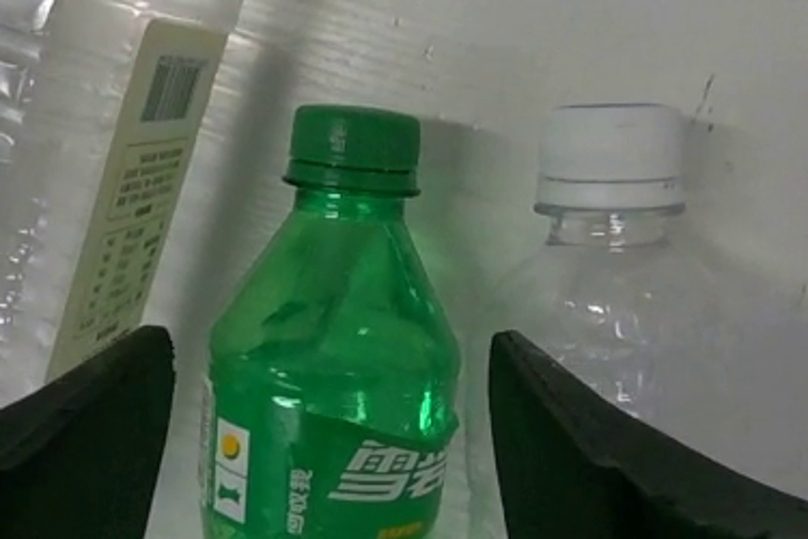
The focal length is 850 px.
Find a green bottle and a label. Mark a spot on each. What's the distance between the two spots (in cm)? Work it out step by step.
Green bottle: at (330, 484), depth: about 18.2 cm
Label: at (138, 199), depth: about 19.7 cm
Difference across the image: about 7.7 cm
Depth difference = 19.7 - 18.2 = 1.5 cm
Total distance = sqrt(difference across the image^2 + depth difference^2) = sqrt(7.7^2 + 1.5^2) = 7.8 cm
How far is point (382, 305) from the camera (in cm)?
18.9
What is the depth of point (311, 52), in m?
0.228
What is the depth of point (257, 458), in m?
0.184
